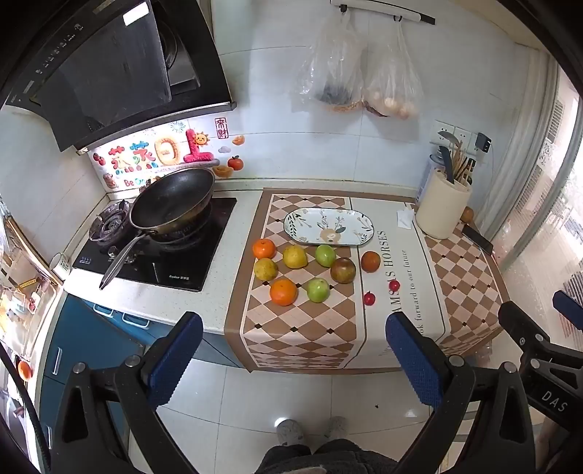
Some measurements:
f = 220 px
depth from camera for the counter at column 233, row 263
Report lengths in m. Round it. 0.60 m.
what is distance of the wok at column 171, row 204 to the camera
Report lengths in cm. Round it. 69 cm.
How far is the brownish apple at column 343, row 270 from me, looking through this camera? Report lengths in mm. 540 mm.
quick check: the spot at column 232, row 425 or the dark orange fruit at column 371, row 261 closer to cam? The dark orange fruit at column 371, row 261.
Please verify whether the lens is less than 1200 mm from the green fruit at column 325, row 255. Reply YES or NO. YES.
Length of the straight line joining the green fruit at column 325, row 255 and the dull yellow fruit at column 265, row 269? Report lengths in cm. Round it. 16 cm.
